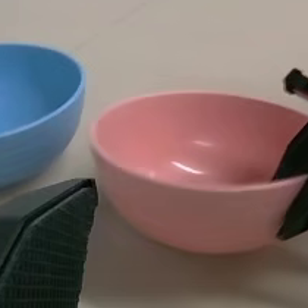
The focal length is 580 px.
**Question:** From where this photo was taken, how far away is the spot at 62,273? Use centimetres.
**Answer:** 8.8 centimeters

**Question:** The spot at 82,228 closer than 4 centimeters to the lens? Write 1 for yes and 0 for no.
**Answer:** 0

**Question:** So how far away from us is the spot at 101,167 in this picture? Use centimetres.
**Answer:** 30.3 centimeters

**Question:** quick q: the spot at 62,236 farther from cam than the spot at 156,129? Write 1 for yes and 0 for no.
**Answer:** 0

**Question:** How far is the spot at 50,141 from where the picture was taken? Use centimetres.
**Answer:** 36.1 centimeters

